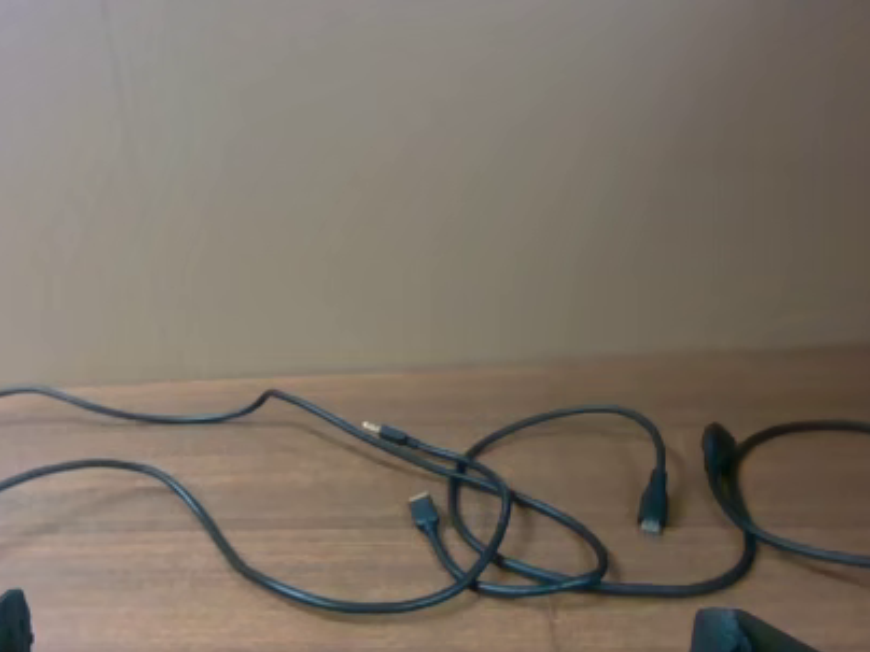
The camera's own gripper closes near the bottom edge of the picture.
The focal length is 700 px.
distance camera to the small plug at x=651, y=515: 40 cm
the small plug at x=651, y=515 offset left or right of the fingertips: 16 cm right
